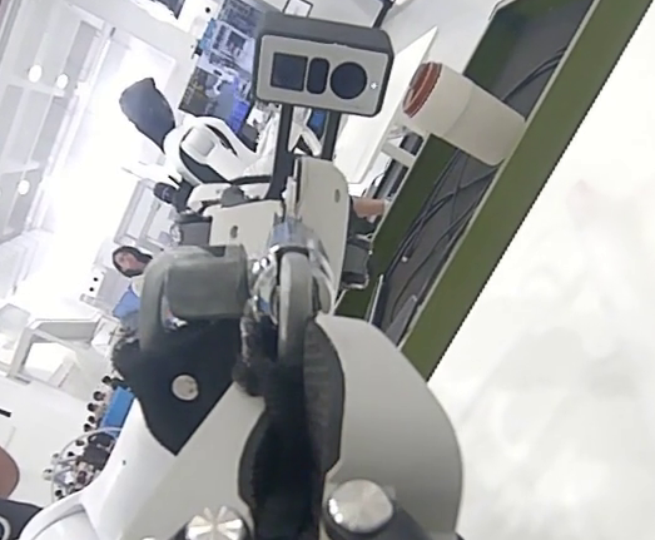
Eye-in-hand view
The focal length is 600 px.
Estimate the true distance between the point at (48,291) and the point at (390,456). Answer: 7523 millimeters
Can you tell if the point at (630,467) is closer to the camera than the point at (509,85)? Answer: yep
Which has the larger distance to the camera, the point at (24,224) or the point at (630,323)? Answer: Looks like the point at (24,224).
How far is the point at (48,291) from me, looking through this camera? Answer: Around 6866 millimeters.
Is the point at (51,114) nearer than 17000 millimeters to the camera or not? Answer: yep
